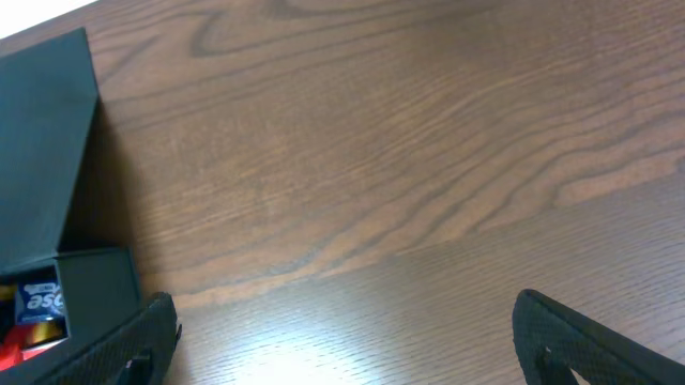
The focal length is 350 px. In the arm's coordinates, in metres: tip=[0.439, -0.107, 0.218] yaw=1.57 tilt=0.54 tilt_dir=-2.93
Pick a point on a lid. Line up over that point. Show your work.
Lid: at (48, 86)
Going straight down, the gripper lands at: (370, 252)
Error right in the image ≈ -0.348 m
Error up in the image ≈ 0.174 m
Image right, in the arm's axes = (cos(yaw), sin(yaw)) = (cos(1.57), sin(1.57)) = (0.001, 1.000)
Image up, in the arm's axes = (-sin(yaw), cos(yaw)) = (-1.000, 0.001)
Move = error right * image right + error up * image up = -0.348 * (0.001, 1.000) + 0.174 * (-1.000, 0.001) = (-0.174, -0.348) m
Target = tip + move = (0.439, -0.107) + (-0.174, -0.348) = (0.265, -0.455) m
Distance to move = sqrt((-0.174)^2 + (-0.348)^2) = 0.389 m
Lined up before the move (within 0.02 m)? 0.389 >= 0.02, so no
